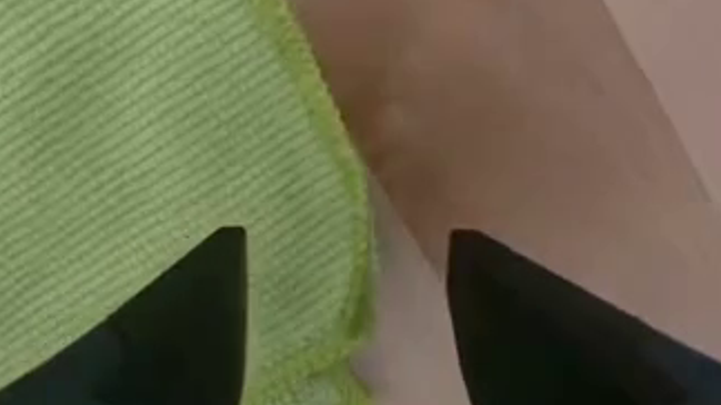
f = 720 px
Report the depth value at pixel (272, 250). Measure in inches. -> 4.6
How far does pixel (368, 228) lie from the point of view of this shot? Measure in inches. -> 4.9
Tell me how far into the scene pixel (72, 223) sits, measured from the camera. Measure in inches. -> 4.4
